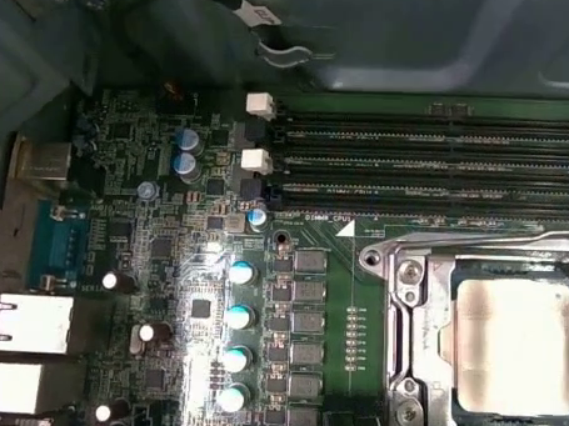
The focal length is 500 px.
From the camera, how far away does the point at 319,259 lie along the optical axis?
0.170m

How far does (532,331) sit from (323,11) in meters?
0.123

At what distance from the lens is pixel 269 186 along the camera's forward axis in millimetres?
172

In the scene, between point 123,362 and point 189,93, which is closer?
point 123,362

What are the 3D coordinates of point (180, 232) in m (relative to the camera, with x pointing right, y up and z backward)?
(-0.037, -0.007, -0.184)

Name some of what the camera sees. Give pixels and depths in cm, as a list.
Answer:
- memory slot latches (258, 159): 16.7 cm
- cpu (515, 345): 15.6 cm

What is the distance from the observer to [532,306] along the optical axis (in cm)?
15.8

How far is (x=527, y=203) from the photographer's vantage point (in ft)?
0.565

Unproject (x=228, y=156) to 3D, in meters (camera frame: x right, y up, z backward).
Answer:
(-0.021, 0.021, -0.188)

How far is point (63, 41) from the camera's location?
0.139 meters

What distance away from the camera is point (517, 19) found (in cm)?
14.2

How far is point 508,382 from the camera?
0.154m

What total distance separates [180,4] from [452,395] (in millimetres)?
147

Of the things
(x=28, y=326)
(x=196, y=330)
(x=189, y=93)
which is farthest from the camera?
(x=189, y=93)

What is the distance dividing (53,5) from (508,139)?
0.152m

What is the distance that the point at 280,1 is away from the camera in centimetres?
14.8

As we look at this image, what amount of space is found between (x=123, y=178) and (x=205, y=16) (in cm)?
7.0

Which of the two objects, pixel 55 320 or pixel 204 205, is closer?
pixel 55 320
